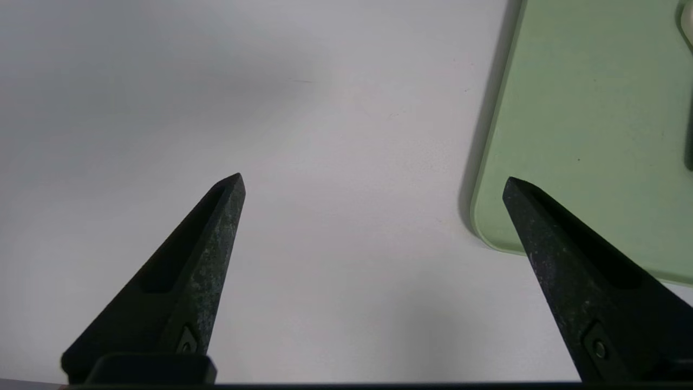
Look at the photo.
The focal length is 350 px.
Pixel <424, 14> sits 10 inches from the camera.
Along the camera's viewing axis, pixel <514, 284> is 12 inches out.
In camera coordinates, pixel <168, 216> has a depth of 10 inches.
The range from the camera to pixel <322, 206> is 11 inches.
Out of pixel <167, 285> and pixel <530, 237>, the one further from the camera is pixel <530, 237>.
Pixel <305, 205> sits 11 inches from the camera.
